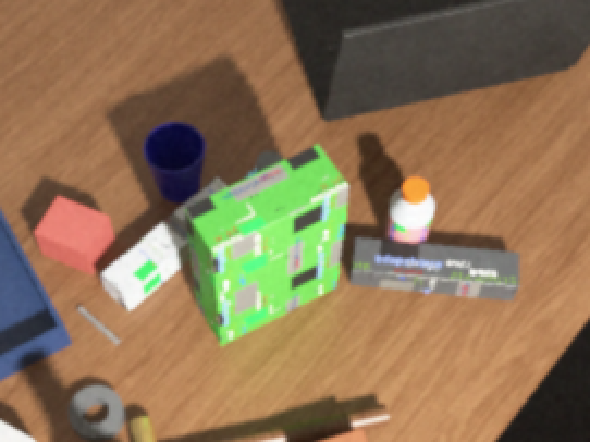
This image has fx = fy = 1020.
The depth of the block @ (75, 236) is 122 cm.
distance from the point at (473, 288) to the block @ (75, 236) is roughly 48 cm
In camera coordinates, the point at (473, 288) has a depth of 123 cm.
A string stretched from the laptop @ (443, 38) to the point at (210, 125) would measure 32 cm.
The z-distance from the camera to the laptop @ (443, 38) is 125 cm.
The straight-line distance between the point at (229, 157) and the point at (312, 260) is 26 cm.
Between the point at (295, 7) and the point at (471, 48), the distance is 29 cm.
